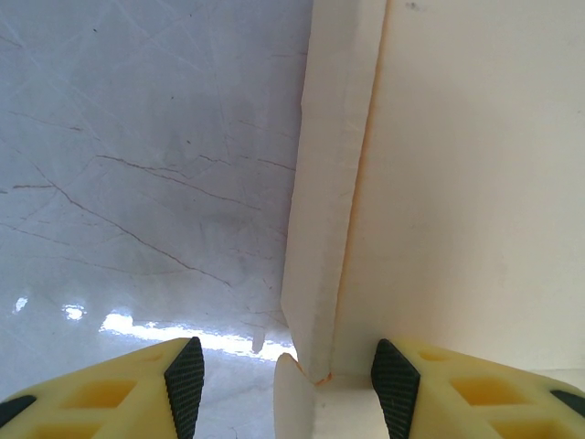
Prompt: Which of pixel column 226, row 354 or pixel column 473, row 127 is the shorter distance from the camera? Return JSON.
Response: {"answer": "pixel column 473, row 127"}

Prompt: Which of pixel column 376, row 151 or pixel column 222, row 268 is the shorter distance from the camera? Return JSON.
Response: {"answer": "pixel column 376, row 151"}

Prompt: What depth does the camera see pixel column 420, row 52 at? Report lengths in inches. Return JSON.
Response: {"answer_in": 3.2}

